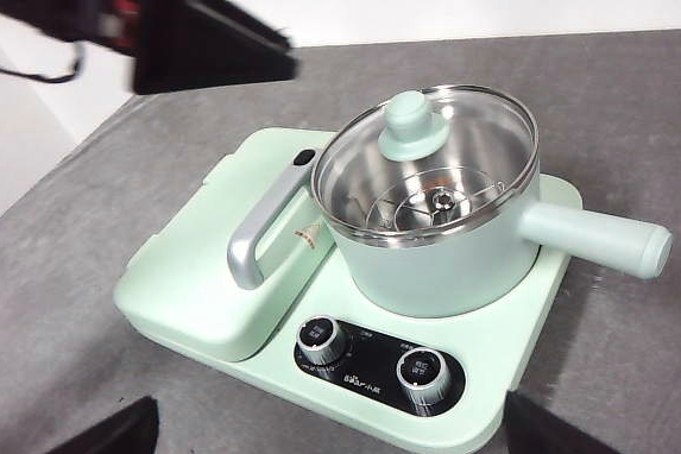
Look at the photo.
<question>Could you tell me the side and height adjustment to line the gripper up with the pot located at column 424, row 187?</question>
<answer>6.4 cm right / 0.1 cm up</answer>
<question>how far forward must the claw go to be level with the pot located at column 424, row 187</question>
<answer>26.3 cm</answer>
